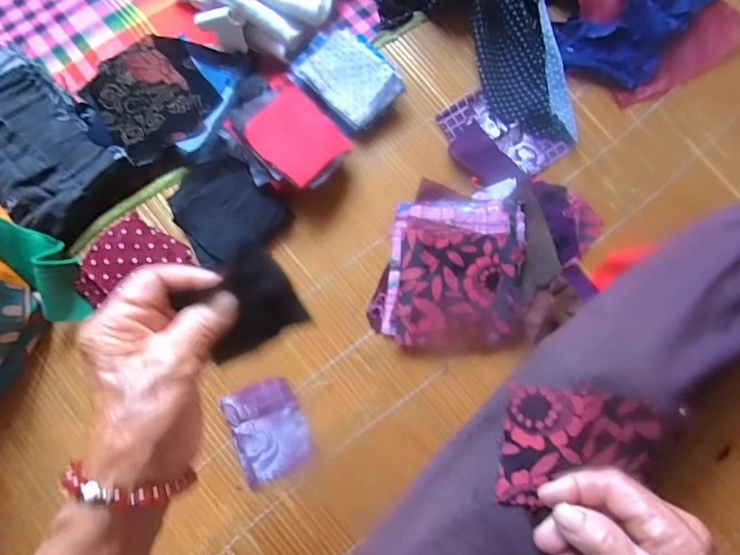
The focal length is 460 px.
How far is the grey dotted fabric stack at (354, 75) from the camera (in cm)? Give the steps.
Opposite edges: (311, 40), (386, 114)
Physical size: about 9.9 cm
Size in pixels = sqrt((386 - 311)^2 + (114 - 40)^2) = 105 px
Depth = focal length * physical size / size in pixels = 460 * 9.9 / 105 = 43.4 cm
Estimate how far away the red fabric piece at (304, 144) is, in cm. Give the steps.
Opposite edges: (263, 107), (326, 171)
Physical size: about 7.9 cm
Size in pixels = sqrt((326 - 263)^2 + (171 - 107)^2) = 90 px
Depth = focal length * physical size / size in pixels = 460 * 7.9 / 90 = 40.4 cm
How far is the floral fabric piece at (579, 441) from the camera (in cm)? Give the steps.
Opposite edges: (502, 425), (683, 425)
Physical size: about 11.2 cm
Size in pixels = 683 - 502 = 181 px
Depth = focal length * physical size / size in pixels = 460 * 11.2 / 181 = 28.5 cm
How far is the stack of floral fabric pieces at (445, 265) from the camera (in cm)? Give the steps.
Opposite edges: (367, 306), (521, 306)
Physical size: about 13.5 cm
Size in pixels = 521 - 367 = 154 px
Depth = focal length * physical size / size in pixels = 460 * 13.5 / 154 = 40.3 cm
